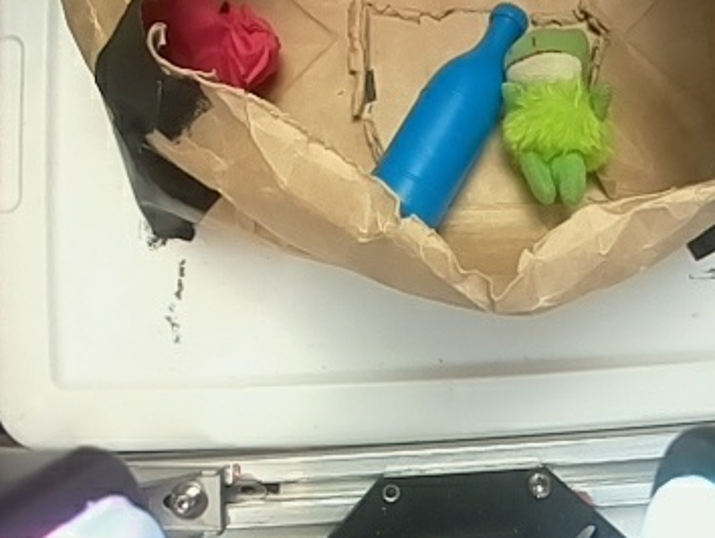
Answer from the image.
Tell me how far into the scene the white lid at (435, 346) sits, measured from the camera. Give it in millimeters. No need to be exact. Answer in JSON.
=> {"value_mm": 288}
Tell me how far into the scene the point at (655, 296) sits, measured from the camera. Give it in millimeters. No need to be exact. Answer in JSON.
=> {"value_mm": 283}
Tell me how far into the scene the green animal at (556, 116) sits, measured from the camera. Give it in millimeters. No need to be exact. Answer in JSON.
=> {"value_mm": 262}
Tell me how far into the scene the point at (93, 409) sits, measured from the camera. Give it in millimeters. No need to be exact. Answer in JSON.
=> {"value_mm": 296}
